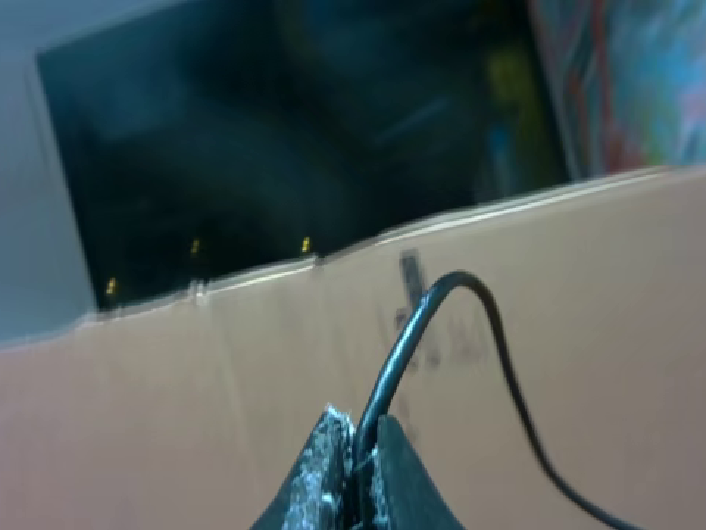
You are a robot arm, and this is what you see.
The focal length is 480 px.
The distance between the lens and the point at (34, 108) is 6.3 feet.
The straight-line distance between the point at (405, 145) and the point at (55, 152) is 4.5 feet.
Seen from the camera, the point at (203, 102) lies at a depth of 6.1 feet.
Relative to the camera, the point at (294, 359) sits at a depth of 1.7 feet.
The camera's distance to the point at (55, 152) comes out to 6.3 feet.
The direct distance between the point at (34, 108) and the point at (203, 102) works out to 2.2 feet.
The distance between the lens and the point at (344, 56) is 5.9 feet.
